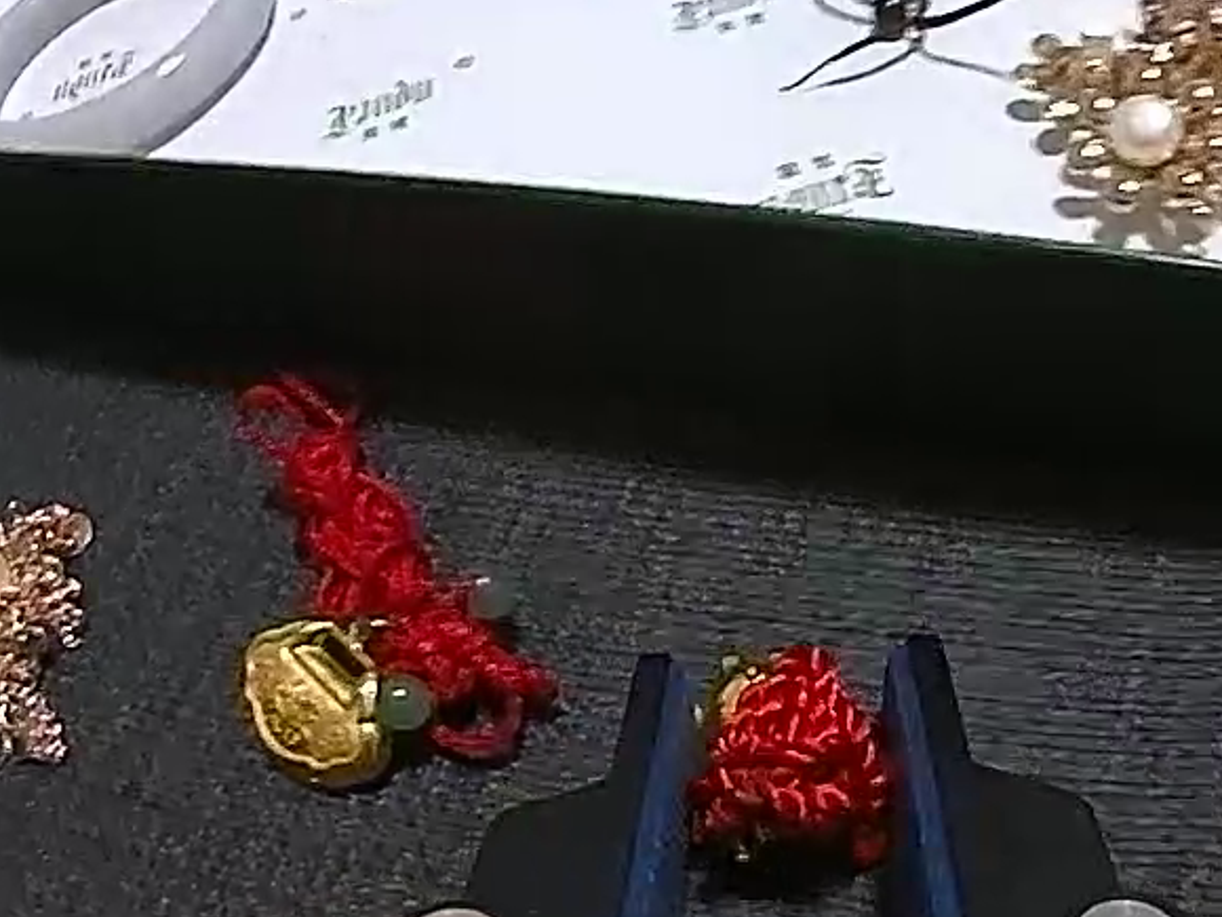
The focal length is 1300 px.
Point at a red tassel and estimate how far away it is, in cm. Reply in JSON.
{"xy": [791, 757], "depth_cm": 11.6}
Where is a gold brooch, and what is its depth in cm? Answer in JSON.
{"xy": [1170, 110], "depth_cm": 16.1}
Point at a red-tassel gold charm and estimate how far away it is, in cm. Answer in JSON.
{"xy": [376, 627], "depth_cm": 13.3}
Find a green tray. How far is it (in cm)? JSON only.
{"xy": [692, 310], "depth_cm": 13.8}
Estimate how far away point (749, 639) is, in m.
0.137
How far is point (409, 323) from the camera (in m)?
0.155
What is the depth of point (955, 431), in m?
0.145
